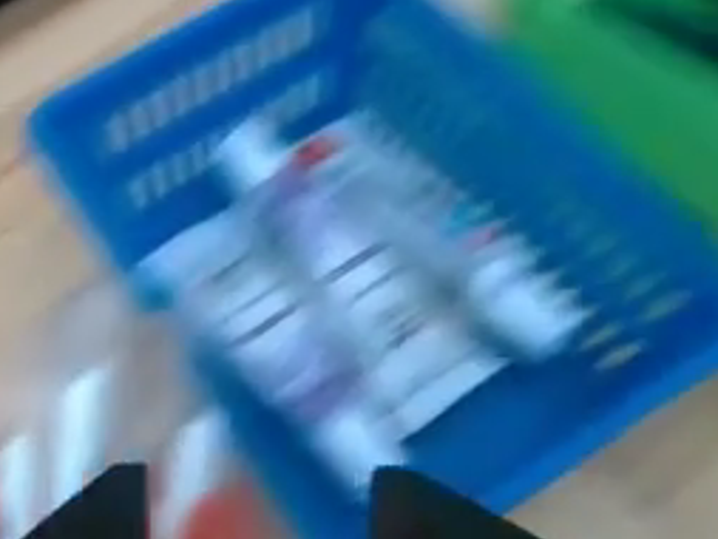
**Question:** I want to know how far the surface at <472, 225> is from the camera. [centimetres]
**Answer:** 26.7 cm.

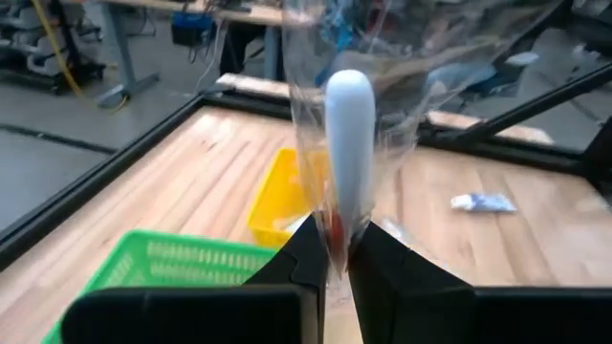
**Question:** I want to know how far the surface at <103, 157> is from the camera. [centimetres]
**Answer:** 184.7 cm.

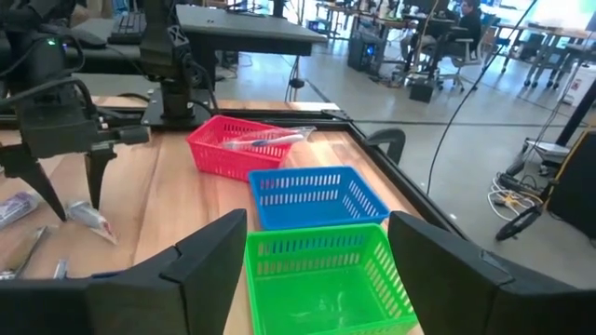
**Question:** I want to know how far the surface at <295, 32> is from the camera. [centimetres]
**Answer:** 95.9 cm.

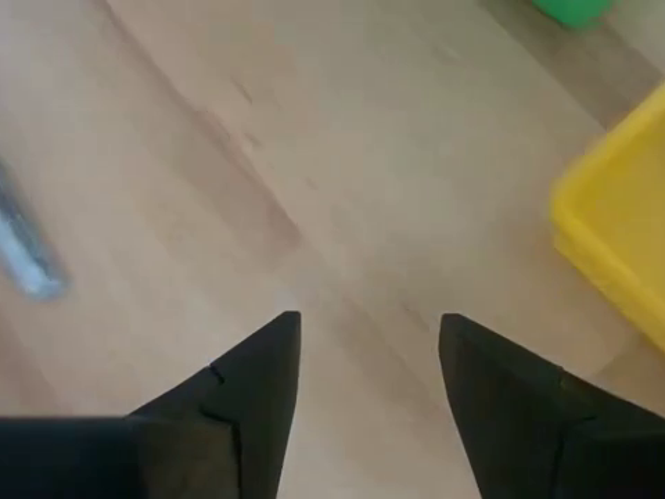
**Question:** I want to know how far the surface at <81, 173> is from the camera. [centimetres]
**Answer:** 19.6 cm.

